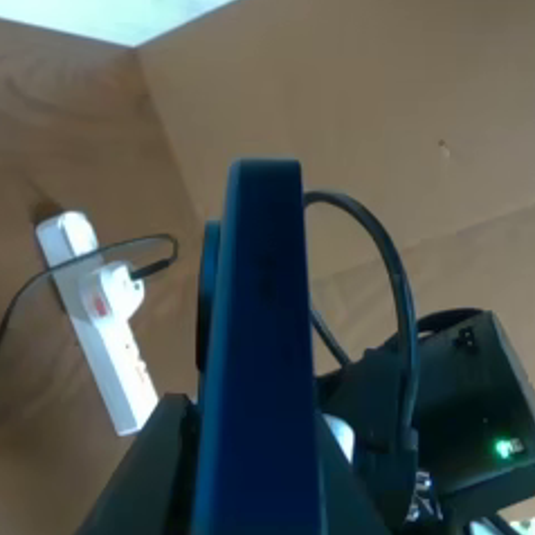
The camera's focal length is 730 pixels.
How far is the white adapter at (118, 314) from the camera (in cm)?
64.5
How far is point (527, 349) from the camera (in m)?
0.933
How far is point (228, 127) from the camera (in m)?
1.035
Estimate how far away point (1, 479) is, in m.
0.498
